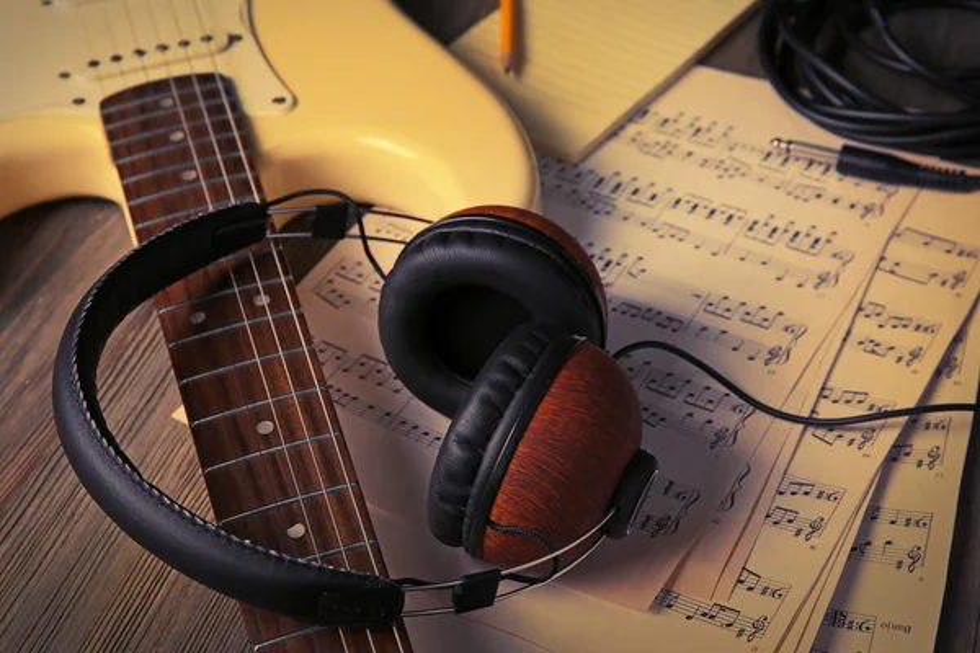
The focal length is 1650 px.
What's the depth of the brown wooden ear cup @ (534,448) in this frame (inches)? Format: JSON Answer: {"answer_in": 21.0}
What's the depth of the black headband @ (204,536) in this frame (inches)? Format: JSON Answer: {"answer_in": 20.7}
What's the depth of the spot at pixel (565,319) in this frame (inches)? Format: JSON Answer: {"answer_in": 23.0}
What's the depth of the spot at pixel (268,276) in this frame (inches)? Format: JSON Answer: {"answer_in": 26.0}
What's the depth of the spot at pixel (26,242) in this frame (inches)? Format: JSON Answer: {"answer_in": 28.2}
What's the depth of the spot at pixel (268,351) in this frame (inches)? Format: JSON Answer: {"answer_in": 24.8}
